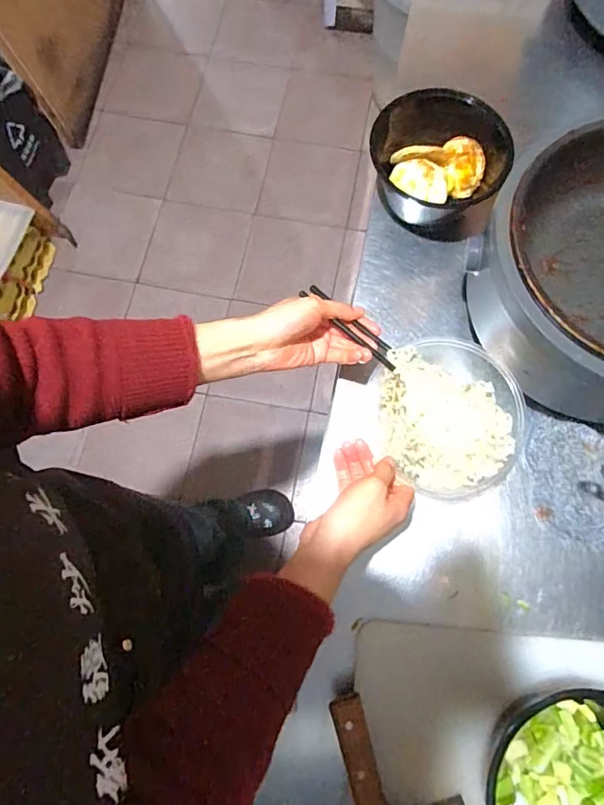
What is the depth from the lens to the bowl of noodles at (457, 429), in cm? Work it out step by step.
Opposite edges: (446, 339), (447, 500)
Real size parallel to the image plane ~ 16.9 cm
Size in pixels = sqrt((447 - 446)**2 + (500 - 339)**2) = 161 px
Focal length ~ 490 px
Depth = focal length * real size / size in pixels = 490 * 16.9 / 161 = 51.4 cm
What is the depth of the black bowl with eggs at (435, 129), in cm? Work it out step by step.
Opposite edges: (444, 88), (444, 240)
Real size parallel to the image plane ~ 19.7 cm
Size in pixels = 240 - 88 = 152 px
Depth = focal length * real size / size in pixels = 490 * 19.7 / 152 = 63.5 cm
